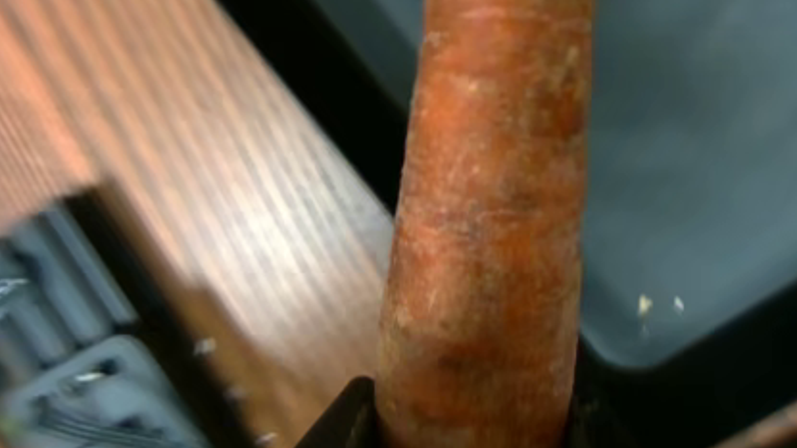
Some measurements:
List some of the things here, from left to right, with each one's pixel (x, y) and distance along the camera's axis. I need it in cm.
1. gray plastic part: [77, 256], 22.6 cm
2. gray plastic part: [83, 320], 22.4 cm

